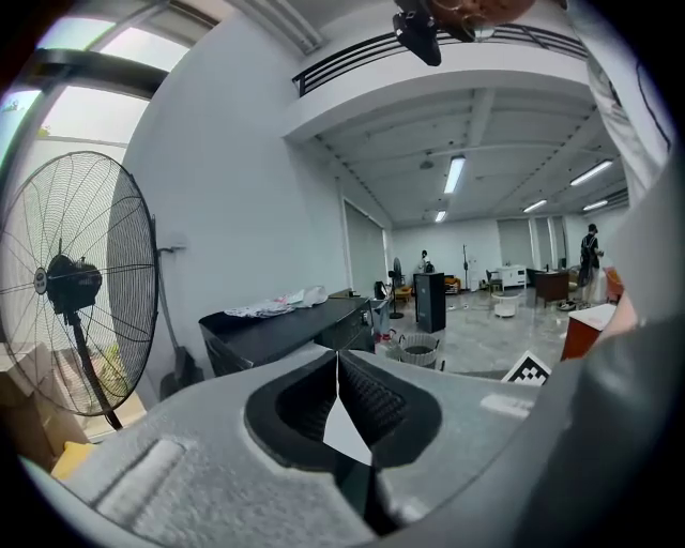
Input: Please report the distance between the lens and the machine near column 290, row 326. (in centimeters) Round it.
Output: 47 centimeters
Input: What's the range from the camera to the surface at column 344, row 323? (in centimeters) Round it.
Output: 52 centimeters
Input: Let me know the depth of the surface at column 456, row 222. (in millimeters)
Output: 4523 millimeters
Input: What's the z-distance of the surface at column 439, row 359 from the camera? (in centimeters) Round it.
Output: 181 centimeters
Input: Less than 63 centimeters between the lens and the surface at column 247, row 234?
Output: no
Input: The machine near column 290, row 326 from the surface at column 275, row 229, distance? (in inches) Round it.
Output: 39 inches
